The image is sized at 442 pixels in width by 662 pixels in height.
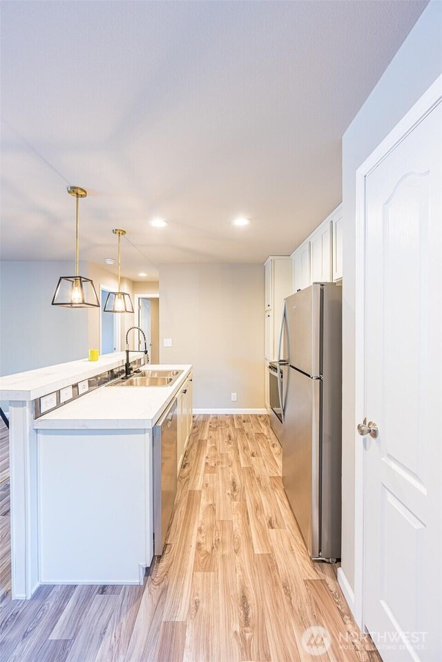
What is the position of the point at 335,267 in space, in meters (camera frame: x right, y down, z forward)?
(0.98, -0.54, 2.55)

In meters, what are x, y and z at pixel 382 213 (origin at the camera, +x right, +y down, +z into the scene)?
(0.64, -0.47, 1.18)

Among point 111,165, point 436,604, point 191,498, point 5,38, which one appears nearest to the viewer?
point 436,604

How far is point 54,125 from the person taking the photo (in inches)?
59.1

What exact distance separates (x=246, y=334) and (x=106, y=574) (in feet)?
11.4

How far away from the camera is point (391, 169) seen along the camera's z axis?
1.12 meters

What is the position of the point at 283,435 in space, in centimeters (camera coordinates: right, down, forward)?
(50, 83, 238)

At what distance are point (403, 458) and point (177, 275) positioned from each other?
404 cm

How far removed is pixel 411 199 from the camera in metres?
1.00

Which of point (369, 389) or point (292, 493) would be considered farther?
point (292, 493)

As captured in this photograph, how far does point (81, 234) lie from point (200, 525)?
9.81 feet

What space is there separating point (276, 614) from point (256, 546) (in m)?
0.45

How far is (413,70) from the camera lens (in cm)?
101

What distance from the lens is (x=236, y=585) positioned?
5.09 feet

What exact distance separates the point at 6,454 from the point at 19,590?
198cm

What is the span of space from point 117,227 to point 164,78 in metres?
1.97

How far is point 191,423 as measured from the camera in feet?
12.0

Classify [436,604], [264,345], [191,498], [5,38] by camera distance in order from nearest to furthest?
1. [436,604]
2. [5,38]
3. [191,498]
4. [264,345]

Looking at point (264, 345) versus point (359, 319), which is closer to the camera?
point (359, 319)

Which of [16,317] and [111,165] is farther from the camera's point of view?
[16,317]

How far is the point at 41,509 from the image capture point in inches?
60.5

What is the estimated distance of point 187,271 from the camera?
4.64 meters

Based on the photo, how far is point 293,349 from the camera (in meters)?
2.10
